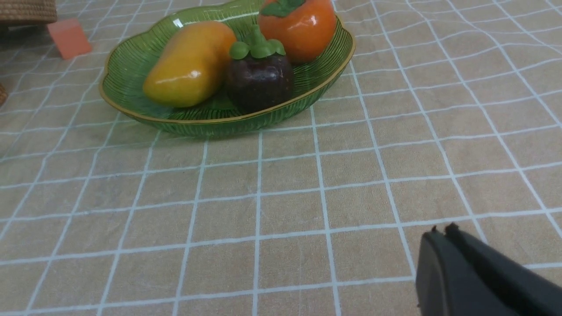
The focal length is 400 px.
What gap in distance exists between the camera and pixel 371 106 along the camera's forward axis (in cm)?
36.3

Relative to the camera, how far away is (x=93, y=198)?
319mm

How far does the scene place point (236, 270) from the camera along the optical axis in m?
0.26

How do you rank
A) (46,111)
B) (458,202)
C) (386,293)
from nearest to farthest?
1. (386,293)
2. (458,202)
3. (46,111)

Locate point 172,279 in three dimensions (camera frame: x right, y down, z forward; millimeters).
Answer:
(-75, 73, 257)

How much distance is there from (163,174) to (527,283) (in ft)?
0.95

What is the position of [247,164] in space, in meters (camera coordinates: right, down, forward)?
(-0.034, -0.001, 0.327)

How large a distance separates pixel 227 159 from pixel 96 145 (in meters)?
0.13

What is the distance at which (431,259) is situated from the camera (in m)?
0.10

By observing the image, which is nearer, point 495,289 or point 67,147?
point 495,289

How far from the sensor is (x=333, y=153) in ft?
1.06

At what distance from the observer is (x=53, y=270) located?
0.894 feet

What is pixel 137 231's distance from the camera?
28.8cm

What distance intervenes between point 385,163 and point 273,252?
0.371 feet

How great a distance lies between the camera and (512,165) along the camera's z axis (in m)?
0.29

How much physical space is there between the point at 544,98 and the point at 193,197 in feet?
0.99

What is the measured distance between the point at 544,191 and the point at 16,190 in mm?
407

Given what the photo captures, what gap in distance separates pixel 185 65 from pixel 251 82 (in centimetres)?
7.0

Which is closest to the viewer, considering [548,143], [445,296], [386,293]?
[445,296]

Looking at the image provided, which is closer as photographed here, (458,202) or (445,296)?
(445,296)

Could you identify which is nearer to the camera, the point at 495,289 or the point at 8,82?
the point at 495,289

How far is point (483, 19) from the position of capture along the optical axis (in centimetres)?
45.2

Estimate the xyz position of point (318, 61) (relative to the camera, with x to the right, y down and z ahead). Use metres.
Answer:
(0.031, -0.110, 0.422)
